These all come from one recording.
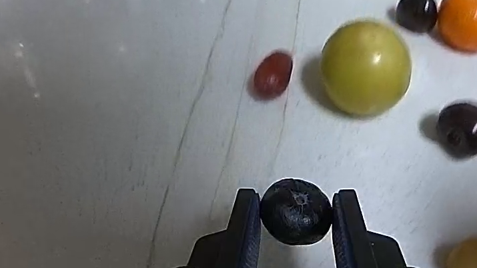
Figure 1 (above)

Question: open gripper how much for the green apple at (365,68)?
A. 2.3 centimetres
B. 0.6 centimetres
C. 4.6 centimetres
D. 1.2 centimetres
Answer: C

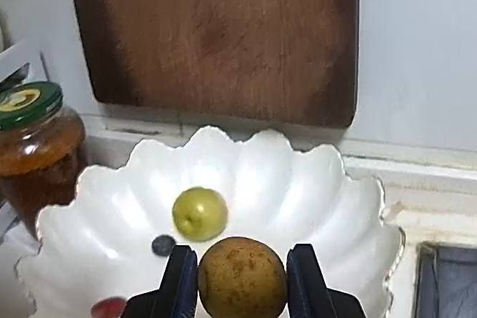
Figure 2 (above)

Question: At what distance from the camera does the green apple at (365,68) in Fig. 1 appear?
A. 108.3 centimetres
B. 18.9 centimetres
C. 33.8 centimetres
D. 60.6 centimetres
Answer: B

